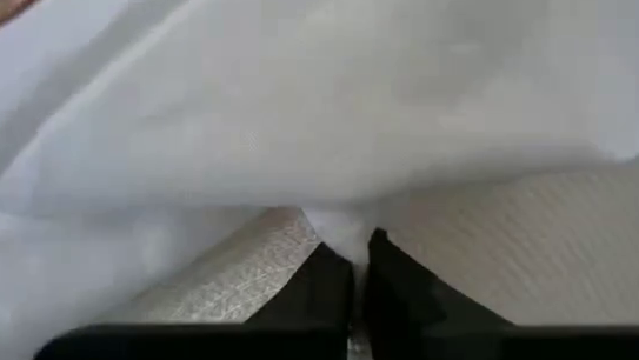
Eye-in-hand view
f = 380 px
depth at pixel 351,293 (centimetres): 8.1
less depth (pixel 483,297 vs pixel 492,320): pixel 492,320
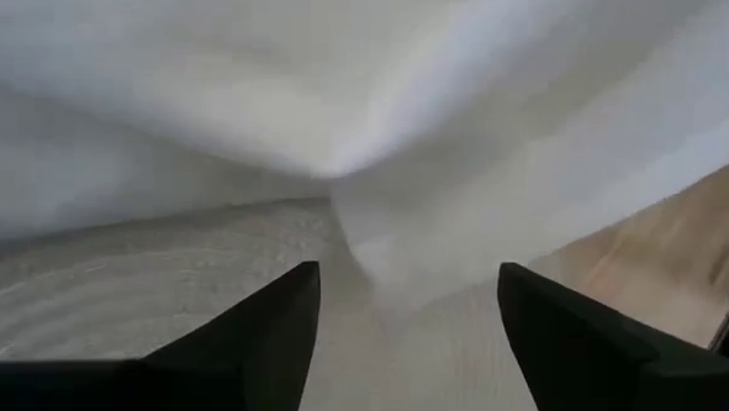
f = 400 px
depth at pixel 527,78 (centimetres): 16.4
less depth (pixel 712,407 vs pixel 577,257): pixel 712,407
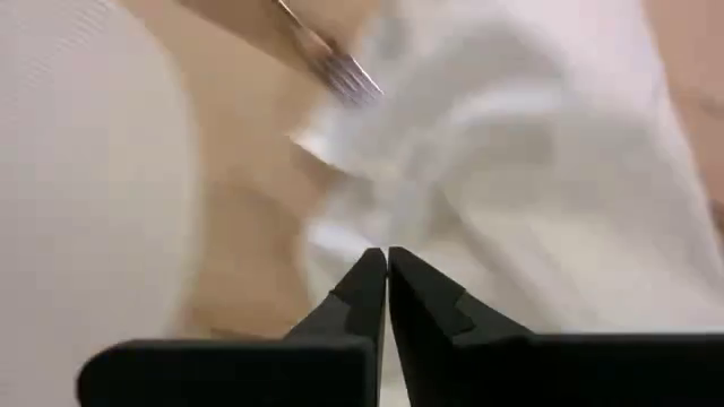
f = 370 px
depth at pixel 334,306 (centimetres): 6.9
